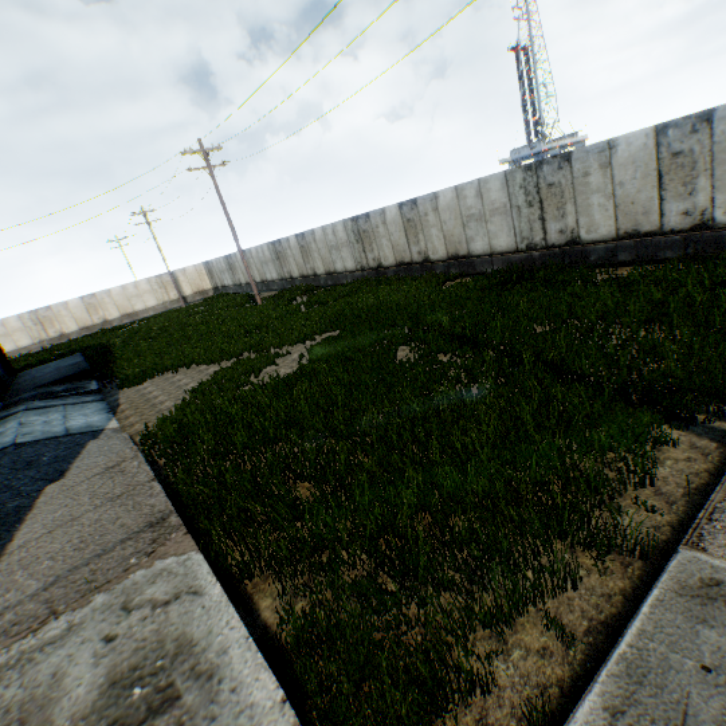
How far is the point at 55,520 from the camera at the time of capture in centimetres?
654

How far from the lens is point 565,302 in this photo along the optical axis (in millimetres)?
10721

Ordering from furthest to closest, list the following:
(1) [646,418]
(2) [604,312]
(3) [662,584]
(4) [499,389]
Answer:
(2) [604,312], (4) [499,389], (1) [646,418], (3) [662,584]

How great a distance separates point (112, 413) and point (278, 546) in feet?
36.7

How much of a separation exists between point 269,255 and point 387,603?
32.5 metres

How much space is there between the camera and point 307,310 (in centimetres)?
2085

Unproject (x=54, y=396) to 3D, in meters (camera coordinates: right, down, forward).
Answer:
(-11.43, 1.25, 16.60)

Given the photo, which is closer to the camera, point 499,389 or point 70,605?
point 70,605

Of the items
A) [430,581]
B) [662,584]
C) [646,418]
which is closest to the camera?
[662,584]

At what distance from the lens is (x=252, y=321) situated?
2054 centimetres

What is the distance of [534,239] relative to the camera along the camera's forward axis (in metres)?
15.4

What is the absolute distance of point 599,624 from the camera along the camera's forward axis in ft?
11.2

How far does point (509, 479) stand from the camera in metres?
4.90

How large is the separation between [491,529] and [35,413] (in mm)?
15374

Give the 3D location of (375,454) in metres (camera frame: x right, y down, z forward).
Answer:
(0.19, 1.33, 6.23)

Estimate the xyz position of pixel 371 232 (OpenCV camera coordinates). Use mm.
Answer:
(473, -6867, 22762)

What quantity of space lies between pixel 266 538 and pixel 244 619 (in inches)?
32.4

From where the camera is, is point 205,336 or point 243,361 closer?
point 243,361

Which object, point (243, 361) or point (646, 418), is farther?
point (243, 361)

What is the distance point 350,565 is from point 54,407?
47.9ft

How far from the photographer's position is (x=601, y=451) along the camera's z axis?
17.2 feet

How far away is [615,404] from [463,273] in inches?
519

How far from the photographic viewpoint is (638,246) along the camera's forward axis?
12.7 m
